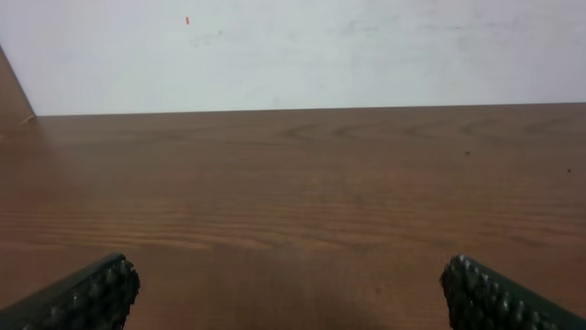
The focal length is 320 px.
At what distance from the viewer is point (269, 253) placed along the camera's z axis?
1.024ft

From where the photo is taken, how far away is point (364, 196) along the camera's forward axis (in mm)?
382

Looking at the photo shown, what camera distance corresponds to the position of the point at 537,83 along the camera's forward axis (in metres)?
0.577

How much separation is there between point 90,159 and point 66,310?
48.6 cm

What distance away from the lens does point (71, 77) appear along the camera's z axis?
583mm

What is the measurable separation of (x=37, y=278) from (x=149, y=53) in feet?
1.316

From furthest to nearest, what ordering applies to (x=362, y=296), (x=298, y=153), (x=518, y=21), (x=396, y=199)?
(x=518, y=21), (x=298, y=153), (x=396, y=199), (x=362, y=296)

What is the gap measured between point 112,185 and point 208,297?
23.6cm

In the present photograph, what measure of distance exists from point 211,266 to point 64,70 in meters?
0.517

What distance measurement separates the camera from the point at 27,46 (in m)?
0.556

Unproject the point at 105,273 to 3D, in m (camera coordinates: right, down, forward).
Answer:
(-0.049, 0.028, 0.083)

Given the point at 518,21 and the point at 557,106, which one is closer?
the point at 518,21

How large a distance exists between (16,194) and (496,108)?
29.97 inches

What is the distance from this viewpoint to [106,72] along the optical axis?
1.895 ft

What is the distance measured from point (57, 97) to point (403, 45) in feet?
2.132

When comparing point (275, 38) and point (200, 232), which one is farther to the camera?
point (275, 38)

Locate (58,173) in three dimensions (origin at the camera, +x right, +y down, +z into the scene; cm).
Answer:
(-33.3, 1.3, 44.7)

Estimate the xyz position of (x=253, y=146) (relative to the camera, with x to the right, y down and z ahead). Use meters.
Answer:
(-0.062, -0.029, 0.494)

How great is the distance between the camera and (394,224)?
0.341 m

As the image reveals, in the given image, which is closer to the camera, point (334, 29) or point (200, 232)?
point (200, 232)

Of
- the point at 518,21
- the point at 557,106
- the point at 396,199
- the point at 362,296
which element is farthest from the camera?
the point at 557,106

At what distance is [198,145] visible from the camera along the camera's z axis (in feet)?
1.650

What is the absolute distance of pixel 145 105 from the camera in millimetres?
611
